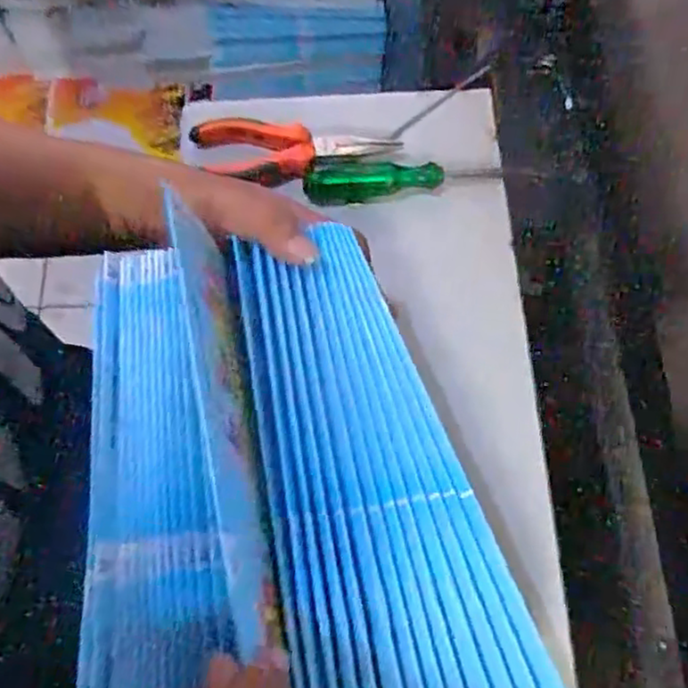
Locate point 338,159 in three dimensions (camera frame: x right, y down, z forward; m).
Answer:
(-0.004, -0.137, 0.509)

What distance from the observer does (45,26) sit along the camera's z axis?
1.246m

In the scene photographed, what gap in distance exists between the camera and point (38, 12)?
48.51 inches

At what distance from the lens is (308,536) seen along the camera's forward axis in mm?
336

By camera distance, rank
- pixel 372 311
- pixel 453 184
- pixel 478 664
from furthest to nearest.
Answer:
pixel 453 184, pixel 372 311, pixel 478 664

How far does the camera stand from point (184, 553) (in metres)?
0.334

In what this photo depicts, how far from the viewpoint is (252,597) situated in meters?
0.329

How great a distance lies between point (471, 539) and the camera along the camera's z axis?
334mm

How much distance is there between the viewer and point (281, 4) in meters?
1.165

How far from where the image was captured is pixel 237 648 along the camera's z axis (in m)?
0.316

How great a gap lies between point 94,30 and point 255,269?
110.0cm

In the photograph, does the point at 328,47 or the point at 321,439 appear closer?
the point at 321,439

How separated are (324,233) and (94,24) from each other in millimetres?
1100

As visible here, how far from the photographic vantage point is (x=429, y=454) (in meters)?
0.340

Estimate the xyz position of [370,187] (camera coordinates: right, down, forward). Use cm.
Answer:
(1.9, -11.6, 50.8)

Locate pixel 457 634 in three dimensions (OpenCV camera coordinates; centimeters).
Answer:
(5.4, 13.7, 32.4)

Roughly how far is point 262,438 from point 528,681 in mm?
171

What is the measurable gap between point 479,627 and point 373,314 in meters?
0.161

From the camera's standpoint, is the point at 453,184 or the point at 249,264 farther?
the point at 453,184

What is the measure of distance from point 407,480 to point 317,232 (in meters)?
0.139

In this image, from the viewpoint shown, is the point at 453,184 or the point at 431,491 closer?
the point at 431,491

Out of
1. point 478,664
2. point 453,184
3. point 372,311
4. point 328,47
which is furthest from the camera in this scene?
point 328,47

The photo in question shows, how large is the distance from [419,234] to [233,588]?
0.976 feet
